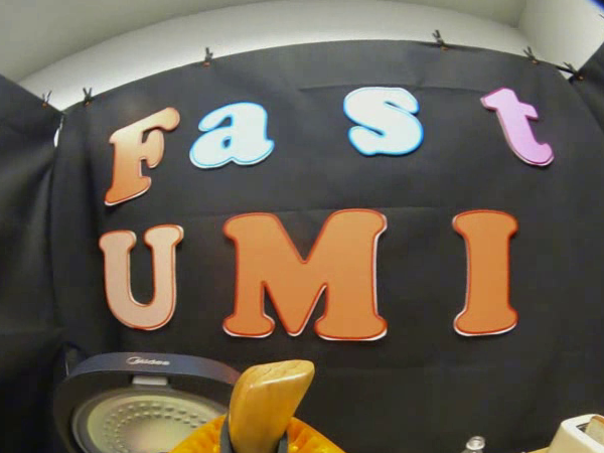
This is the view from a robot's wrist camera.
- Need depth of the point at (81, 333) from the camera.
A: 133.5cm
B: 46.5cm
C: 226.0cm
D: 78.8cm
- D: 78.8cm
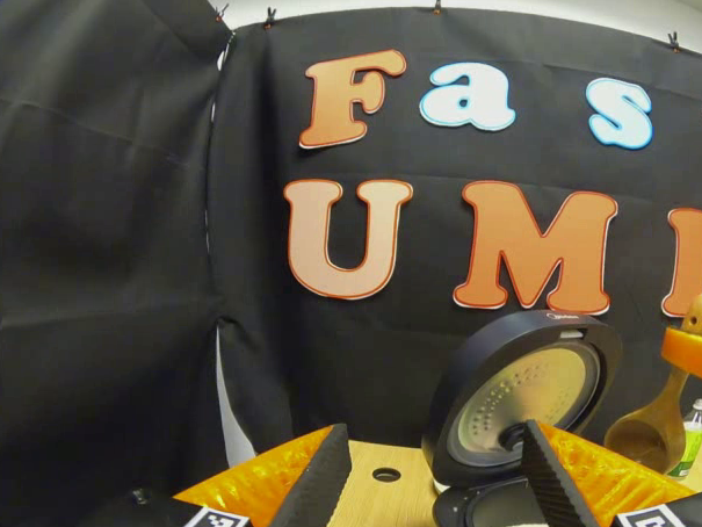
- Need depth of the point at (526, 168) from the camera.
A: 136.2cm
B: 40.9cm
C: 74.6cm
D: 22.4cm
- C: 74.6cm
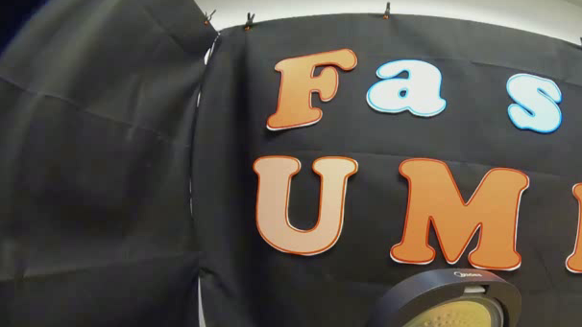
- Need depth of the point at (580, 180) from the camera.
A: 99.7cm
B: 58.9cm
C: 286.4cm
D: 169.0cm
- B: 58.9cm
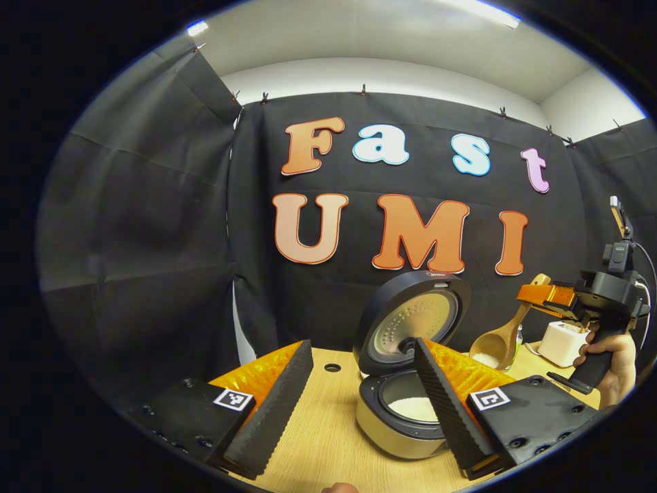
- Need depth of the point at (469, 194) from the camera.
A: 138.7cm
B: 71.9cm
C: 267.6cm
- B: 71.9cm
